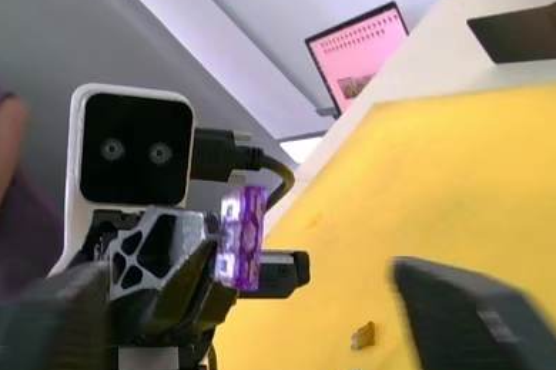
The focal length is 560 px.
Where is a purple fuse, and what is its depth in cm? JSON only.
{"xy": [238, 256], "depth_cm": 9.8}
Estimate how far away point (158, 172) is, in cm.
21.5
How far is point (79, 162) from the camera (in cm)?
20.8
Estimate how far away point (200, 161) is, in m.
0.227
